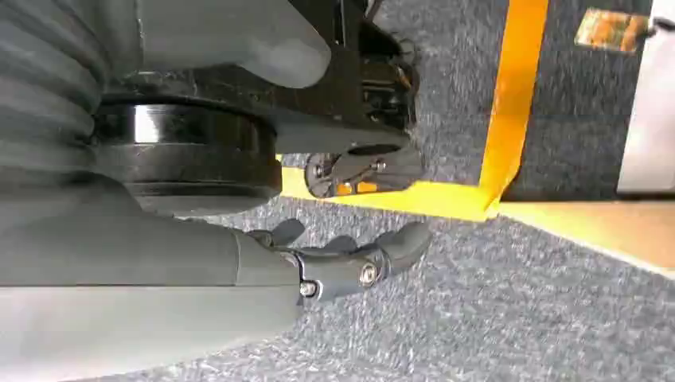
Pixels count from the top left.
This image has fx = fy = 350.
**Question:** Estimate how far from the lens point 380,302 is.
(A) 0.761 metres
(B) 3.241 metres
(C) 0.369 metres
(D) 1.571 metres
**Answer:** A

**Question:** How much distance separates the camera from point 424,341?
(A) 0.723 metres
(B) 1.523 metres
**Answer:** A

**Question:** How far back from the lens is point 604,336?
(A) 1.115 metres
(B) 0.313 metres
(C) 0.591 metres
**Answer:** C

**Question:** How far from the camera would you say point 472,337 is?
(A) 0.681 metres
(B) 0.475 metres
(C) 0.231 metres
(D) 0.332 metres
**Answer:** A

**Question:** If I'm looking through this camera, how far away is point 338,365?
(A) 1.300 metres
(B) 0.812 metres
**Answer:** B

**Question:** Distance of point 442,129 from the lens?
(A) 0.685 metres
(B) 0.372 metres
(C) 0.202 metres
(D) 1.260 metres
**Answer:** A

